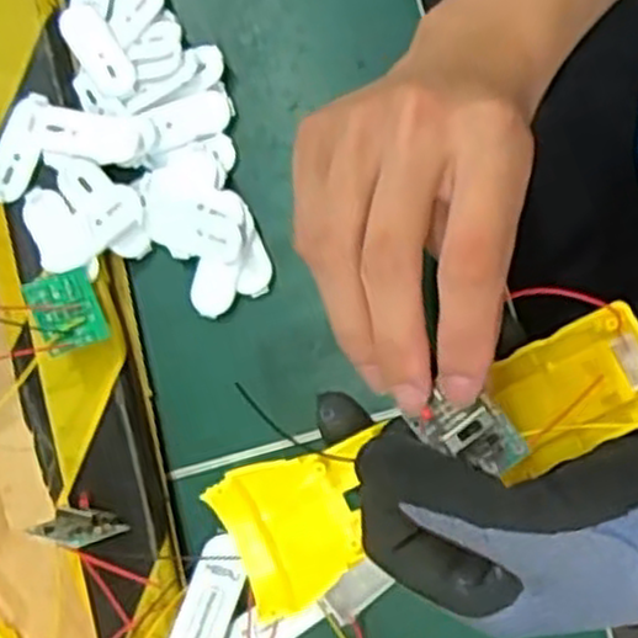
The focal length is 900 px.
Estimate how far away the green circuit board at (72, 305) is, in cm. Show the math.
Opposite edges: (47, 271), (66, 352)
Actual size: about 3.4 cm
Size in the image = sqrt((66 - 47)^2 + (352 - 271)^2) = 83 px
Distance from the camera = focal length * actual size / size in the image = 900 * 3.4 / 83 = 36.9 cm
